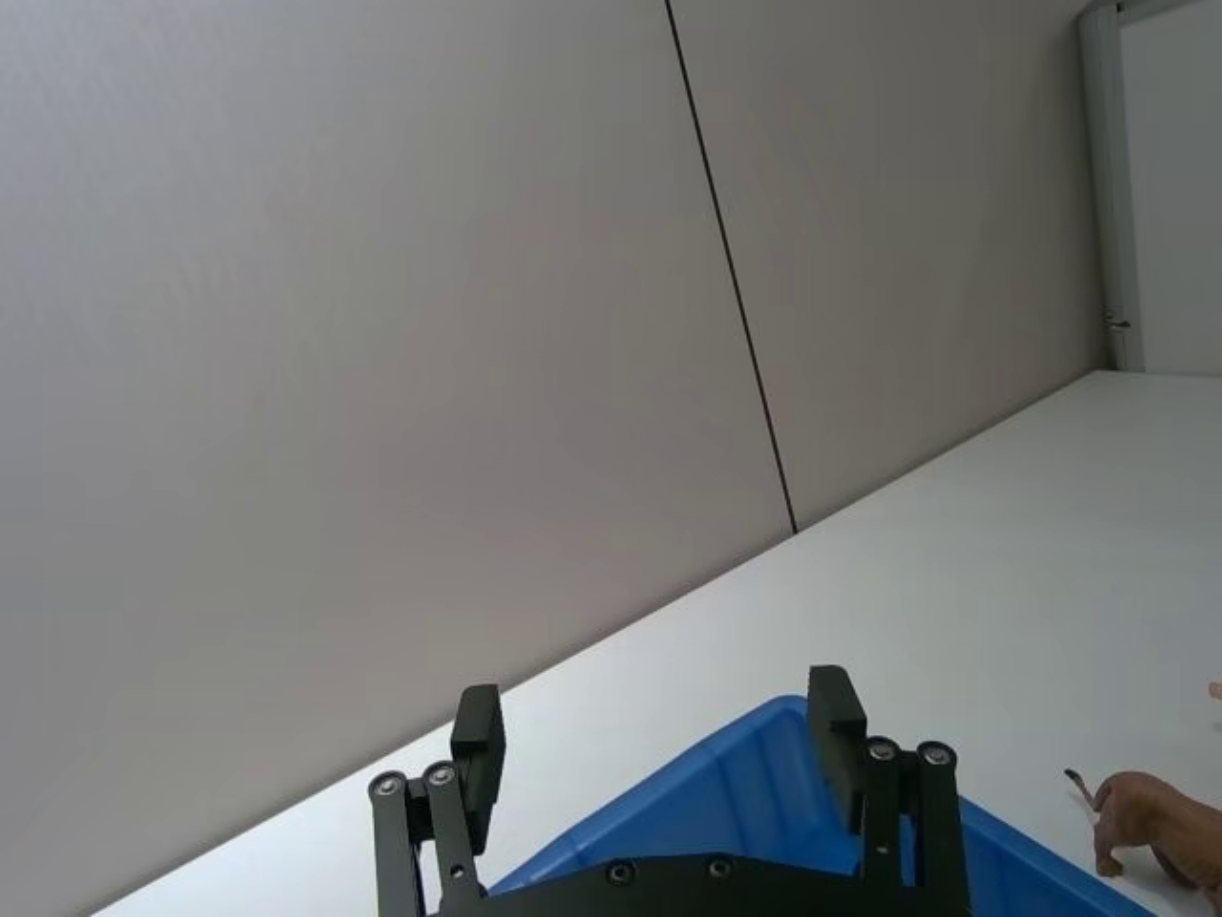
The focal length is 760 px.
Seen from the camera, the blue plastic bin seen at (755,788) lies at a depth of 13 in.
